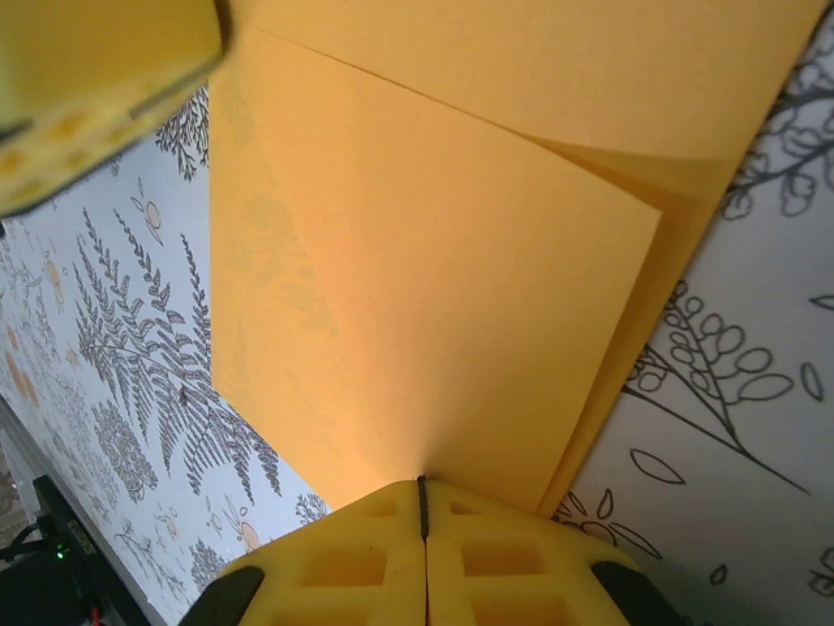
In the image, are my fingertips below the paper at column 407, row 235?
Yes.
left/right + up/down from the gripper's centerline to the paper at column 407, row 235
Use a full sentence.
Aligning the claw with the paper at column 407, row 235 in the gripper's own frame takes 0.3 cm left and 5.0 cm up.
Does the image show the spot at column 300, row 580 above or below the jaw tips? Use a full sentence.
The spot at column 300, row 580 appears below the jaw tips in the image.
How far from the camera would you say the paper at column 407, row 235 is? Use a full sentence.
Along the camera's viewing axis, the paper at column 407, row 235 is 7.7 cm out.
